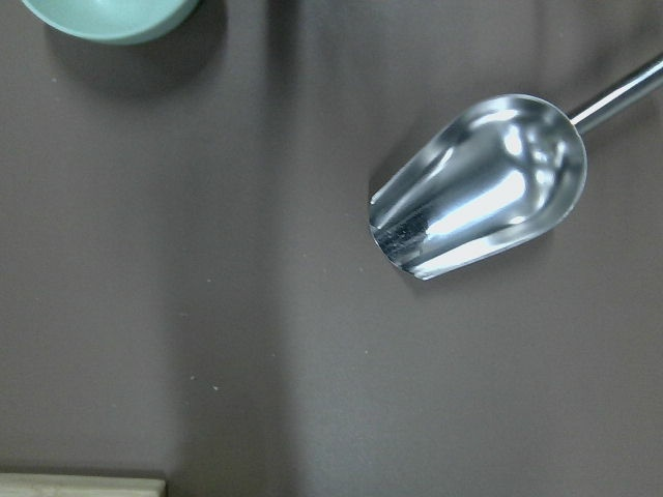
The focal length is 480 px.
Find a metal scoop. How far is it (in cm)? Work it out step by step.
Pixel: (500, 175)
Endpoints: (498, 96), (551, 228)
Apparent size = sqrt((551 - 498)**2 + (228 - 96)**2) = 142 px
True size ~ 9.4 cm
Depth = focal length * true size / apparent size = 480 * 9.4 / 142 = 31.8 cm
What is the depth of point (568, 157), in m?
0.314
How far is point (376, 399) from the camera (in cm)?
36.4
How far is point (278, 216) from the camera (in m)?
0.358
